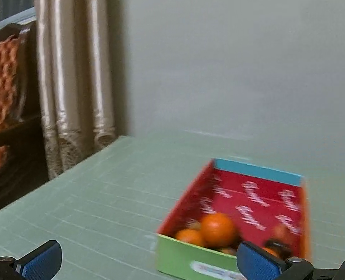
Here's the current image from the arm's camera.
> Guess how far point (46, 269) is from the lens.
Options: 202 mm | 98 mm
98 mm
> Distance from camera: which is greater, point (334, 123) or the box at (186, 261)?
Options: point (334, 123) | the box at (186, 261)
point (334, 123)
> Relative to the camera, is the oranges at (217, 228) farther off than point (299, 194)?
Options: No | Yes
No
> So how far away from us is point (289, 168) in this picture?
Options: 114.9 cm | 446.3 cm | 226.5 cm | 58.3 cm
58.3 cm
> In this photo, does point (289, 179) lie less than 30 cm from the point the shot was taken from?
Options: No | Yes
No
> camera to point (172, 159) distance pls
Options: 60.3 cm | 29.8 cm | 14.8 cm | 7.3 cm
60.3 cm
